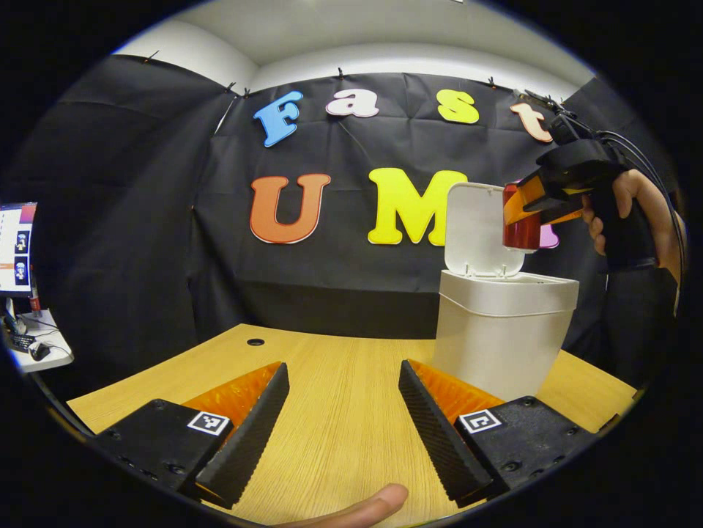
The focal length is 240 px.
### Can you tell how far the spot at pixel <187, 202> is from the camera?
0.676m

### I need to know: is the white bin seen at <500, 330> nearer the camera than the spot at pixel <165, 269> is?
Yes

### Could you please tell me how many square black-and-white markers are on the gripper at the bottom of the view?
There are two square black-and-white markers.

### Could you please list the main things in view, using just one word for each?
Table, bin, letters, gripper, hand, backdrop, monitor, mouse

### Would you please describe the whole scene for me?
A wooden table stands in front of a black fabric backdrop decorated with large colourful letters. On the right, a hand is using a black and orange gripper to hold a shiny red object above a white bin with its lid open. Part of a white desk with a screen can be seen on the left.

